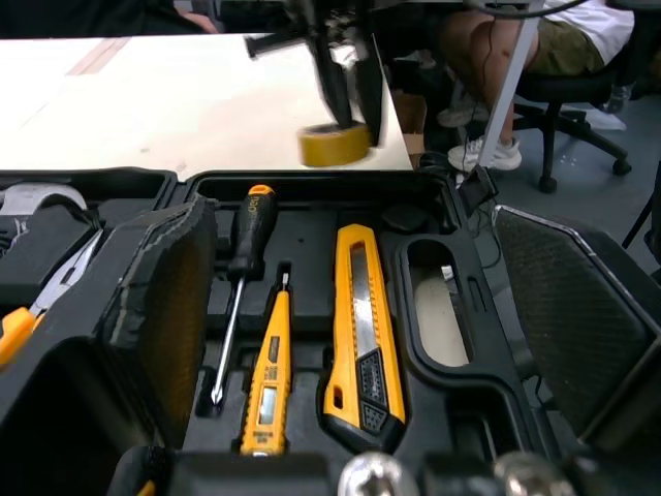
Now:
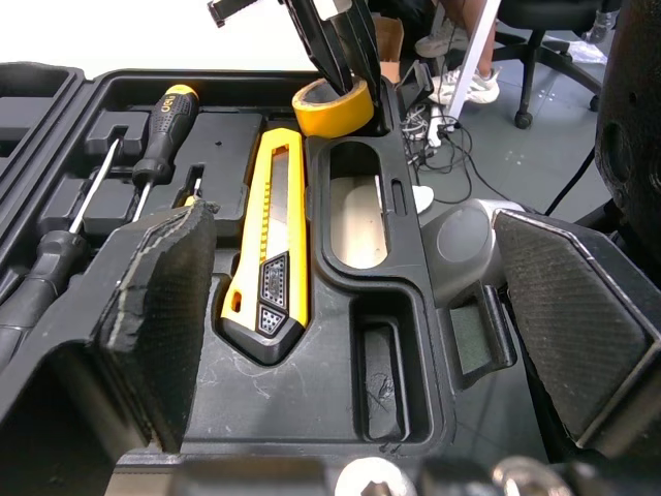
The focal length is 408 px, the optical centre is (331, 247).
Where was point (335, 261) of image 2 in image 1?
[427, 359]
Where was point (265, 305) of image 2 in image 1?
[367, 402]
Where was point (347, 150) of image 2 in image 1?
[421, 247]
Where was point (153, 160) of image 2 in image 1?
[245, 258]
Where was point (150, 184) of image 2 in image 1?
[243, 279]
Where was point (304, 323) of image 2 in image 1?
[403, 421]
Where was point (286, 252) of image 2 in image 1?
[378, 348]
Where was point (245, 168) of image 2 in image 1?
[328, 265]
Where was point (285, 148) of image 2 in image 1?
[361, 243]
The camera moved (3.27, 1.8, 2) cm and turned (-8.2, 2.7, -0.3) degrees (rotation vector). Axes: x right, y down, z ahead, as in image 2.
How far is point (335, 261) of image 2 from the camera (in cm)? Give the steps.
In image 1: (427, 359)
Lens distortion: small
Corrected for the turn = (427, 359) rotated by (8.2, -2.7, 0.3) degrees = (404, 298)
Shift in x = 404 - 335 = 69 px
Pixels from centre = 404 - 331 = 73 px
Depth = (focal length * move right - pixels from centre * move ahead) / shift = (408 * 3.27 - 73 * 2) / 69 = (1334.16 - 146) / 69 = 1188.16 / 69 = 17.2 cm
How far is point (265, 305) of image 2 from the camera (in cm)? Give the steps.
In image 1: (367, 402)
Lens distortion: small
Corrected for the turn = (367, 402) rotated by (8.2, -2.7, 0.3) degrees = (346, 338)
Shift in x = 346 - 265 = 81 px
Pixels from centre = 346 - 331 = 15 px
Depth = (focal length * move right - pixels from centre * move ahead) / shift = (408 * 3.27 - 15 * 2) / 81 = (1334.16 - 30) / 81 = 1304.16 / 81 = 16.1 cm
